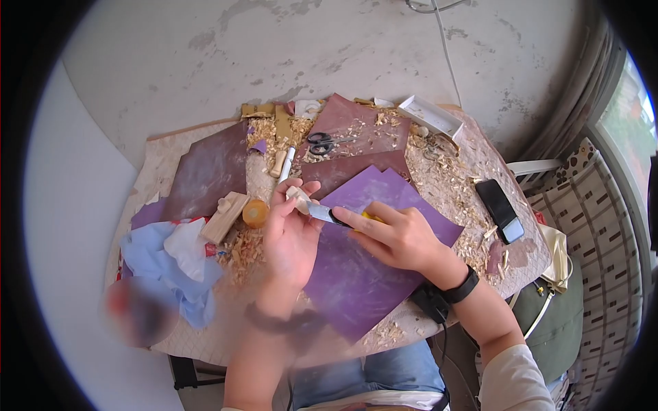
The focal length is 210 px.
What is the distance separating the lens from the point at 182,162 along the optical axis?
442 millimetres

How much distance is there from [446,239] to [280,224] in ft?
0.87

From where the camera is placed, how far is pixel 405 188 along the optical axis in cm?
40.6

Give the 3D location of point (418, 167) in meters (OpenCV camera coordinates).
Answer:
(0.168, -0.083, 0.448)

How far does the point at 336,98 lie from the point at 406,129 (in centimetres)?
20.9

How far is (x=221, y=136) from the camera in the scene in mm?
477

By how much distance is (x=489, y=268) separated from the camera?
0.32 metres

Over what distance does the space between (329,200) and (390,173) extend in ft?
0.45

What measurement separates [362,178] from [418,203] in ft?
0.40

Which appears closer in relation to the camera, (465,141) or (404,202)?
(404,202)

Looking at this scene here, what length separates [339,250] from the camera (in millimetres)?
350

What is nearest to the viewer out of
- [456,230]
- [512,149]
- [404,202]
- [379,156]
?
[456,230]

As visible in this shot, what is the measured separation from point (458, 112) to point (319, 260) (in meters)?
0.57

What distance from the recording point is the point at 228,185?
1.330ft

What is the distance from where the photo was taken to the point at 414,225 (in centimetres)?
24.9

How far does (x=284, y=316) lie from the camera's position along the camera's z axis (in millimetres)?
242

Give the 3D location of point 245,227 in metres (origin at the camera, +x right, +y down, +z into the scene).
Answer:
(-0.184, 0.044, 0.361)

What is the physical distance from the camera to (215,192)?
397 millimetres

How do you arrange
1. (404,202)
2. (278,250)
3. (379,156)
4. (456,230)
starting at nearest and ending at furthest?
(278,250) → (456,230) → (404,202) → (379,156)

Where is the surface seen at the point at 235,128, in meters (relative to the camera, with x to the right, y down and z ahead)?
(-0.288, -0.202, 0.483)

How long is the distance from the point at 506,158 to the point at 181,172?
60.45 inches

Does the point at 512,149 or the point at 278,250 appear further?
the point at 512,149
